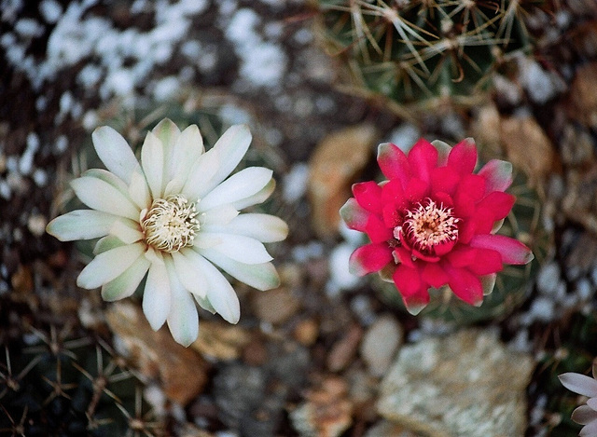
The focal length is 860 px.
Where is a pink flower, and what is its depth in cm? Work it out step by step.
Location: (434, 221)
Opposite edges: (348, 200), (529, 249)
Apparent size = √((529 - 348)² + (249 - 200)²) = 188 px
True size ≈ 3.8 cm
Depth = focal length · true size / apparent size = 860 · 3.8 / 188 = 17.4 cm
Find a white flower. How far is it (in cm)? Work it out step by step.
Location: (173, 224)
Opposite edges: (75, 179), (278, 278)
Apparent size = √((278 - 75)² + (278 - 179)²) = 226 px
True size ≈ 4.7 cm
Depth = focal length · true size / apparent size = 860 · 4.7 / 226 = 17.9 cm
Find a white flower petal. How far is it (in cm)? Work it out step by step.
Location: (181, 311)
Opposite edges: (166, 259), (187, 345)
Apparent size = √((187 - 166)² + (345 - 259)²) = 89 px
True size ≈ 1.8 cm
Depth = focal length · true size / apparent size = 860 · 1.8 / 89 = 17.4 cm
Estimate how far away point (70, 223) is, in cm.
17.3
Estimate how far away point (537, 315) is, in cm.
24.5
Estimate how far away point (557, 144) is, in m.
0.247
